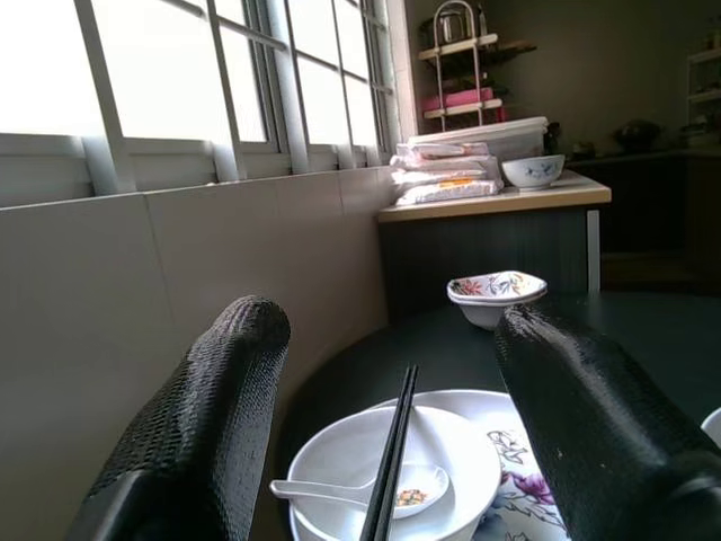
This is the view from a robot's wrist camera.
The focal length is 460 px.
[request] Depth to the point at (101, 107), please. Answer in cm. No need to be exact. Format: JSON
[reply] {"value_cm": 38}
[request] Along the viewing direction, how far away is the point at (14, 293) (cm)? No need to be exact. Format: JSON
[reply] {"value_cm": 26}
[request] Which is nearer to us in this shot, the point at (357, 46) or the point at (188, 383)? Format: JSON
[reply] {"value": "point at (188, 383)"}
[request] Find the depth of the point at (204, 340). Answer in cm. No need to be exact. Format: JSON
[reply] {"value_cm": 8}
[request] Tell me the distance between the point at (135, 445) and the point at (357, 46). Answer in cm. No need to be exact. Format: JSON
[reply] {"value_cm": 112}
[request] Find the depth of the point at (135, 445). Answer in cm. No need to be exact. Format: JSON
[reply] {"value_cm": 6}
